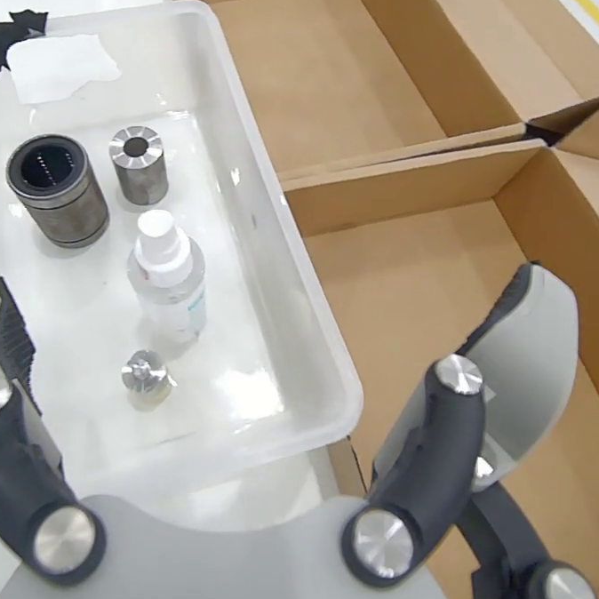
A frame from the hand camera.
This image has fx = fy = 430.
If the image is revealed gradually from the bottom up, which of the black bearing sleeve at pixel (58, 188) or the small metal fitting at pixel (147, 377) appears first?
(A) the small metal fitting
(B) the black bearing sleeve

A

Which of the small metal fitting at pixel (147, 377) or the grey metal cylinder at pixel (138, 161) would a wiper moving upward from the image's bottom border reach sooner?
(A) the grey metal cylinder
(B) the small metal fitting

B

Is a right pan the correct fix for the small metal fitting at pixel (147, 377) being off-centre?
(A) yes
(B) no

B

